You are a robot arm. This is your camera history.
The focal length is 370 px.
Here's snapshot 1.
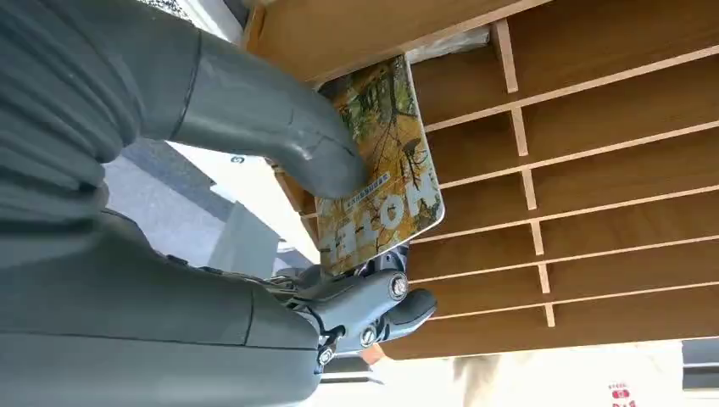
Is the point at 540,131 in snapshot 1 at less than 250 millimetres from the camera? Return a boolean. True
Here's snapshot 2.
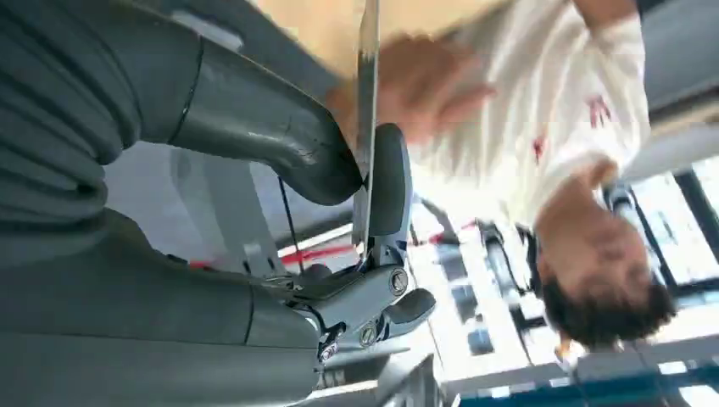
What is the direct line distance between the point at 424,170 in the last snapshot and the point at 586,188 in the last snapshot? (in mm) 304 millimetres.
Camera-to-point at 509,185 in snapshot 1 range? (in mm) 180 millimetres.
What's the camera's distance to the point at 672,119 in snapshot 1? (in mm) 137 millimetres.
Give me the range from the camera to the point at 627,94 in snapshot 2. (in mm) 739 millimetres.
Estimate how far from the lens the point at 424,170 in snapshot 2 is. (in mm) 707 millimetres.
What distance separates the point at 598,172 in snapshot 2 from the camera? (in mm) 718 millimetres.
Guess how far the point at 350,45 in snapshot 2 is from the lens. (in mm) 523 millimetres.
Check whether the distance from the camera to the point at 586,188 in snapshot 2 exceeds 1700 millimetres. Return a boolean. False
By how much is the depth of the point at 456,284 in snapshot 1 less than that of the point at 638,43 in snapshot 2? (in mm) 532 millimetres.
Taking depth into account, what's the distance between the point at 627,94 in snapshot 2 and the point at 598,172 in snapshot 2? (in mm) 179 millimetres.
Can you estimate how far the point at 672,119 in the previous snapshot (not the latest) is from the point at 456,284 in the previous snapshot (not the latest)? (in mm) 126 millimetres.
